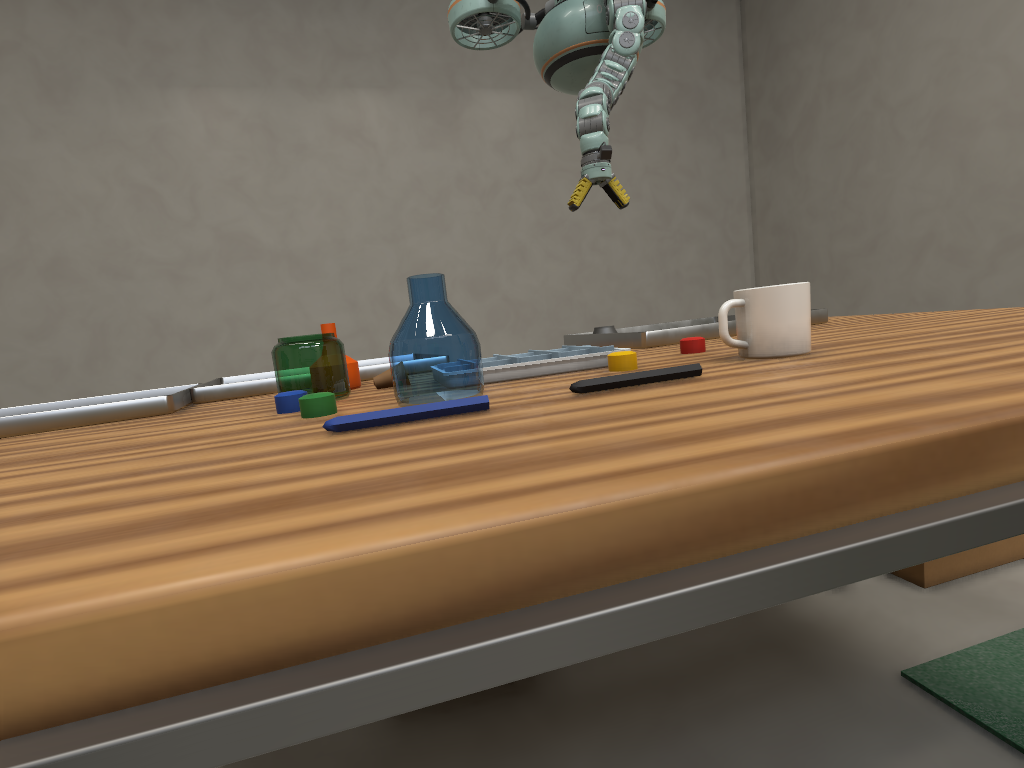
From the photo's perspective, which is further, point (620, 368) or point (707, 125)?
point (707, 125)

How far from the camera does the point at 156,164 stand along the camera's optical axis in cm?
451.0

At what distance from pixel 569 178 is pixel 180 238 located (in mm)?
3810

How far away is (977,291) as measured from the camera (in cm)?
394.6

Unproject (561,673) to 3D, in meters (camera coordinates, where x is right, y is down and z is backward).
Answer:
(0.122, 0.711, -1.257)

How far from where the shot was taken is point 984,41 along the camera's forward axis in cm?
369.0

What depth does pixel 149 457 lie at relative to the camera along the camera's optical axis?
444mm

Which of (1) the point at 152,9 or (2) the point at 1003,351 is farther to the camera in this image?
(1) the point at 152,9

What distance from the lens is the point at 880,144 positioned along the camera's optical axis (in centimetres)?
451.1

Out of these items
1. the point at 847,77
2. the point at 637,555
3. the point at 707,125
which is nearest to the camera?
the point at 637,555

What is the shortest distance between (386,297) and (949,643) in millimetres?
4750

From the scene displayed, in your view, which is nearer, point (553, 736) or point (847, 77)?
point (553, 736)

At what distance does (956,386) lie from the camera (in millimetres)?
370

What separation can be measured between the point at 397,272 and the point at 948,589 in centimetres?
469.1

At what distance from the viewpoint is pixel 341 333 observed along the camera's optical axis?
16.484 ft

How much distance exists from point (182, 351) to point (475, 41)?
4188 millimetres

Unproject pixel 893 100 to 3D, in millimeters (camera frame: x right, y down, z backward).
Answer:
(3244, -2410, -4354)

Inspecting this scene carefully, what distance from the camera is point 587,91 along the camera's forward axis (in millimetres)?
1199

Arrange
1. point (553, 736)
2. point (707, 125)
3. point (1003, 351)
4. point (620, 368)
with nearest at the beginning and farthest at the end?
point (1003, 351)
point (620, 368)
point (553, 736)
point (707, 125)

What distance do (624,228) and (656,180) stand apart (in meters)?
0.669

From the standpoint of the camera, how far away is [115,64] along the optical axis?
4.373 meters

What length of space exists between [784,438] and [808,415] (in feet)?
0.205

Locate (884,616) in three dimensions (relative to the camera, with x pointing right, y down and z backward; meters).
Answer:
(0.972, 0.607, -1.336)
